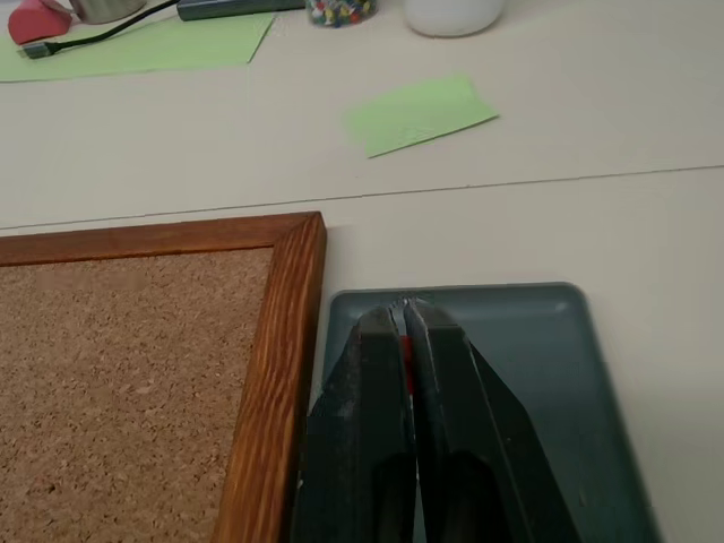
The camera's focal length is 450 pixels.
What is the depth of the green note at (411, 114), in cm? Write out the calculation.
True span ≈ 8.2 cm
Endpoints: (351, 134), (476, 94)
Span in the image = √((476 − 351)² + (134 − 94)²) = 131 px
Depth = focal length × true span / span in the image = 450 × 8.2 / 131 = 28.2 cm
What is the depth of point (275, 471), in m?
0.128
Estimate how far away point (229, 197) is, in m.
0.236
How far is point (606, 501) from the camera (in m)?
0.122
